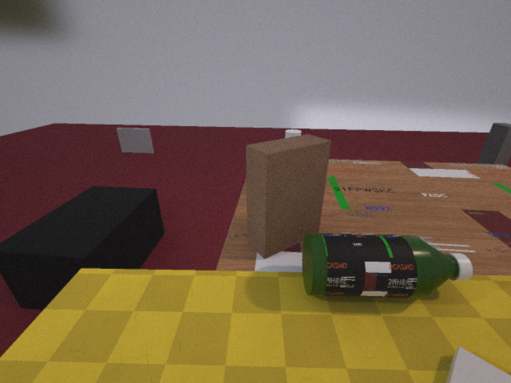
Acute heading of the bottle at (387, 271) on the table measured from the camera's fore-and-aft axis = 88°
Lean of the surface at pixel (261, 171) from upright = 0°
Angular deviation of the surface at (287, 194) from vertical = 0°
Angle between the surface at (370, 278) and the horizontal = 72°
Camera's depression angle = 26°
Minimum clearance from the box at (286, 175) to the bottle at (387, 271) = 3.6 centimetres
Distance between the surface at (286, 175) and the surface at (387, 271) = 15.1 centimetres
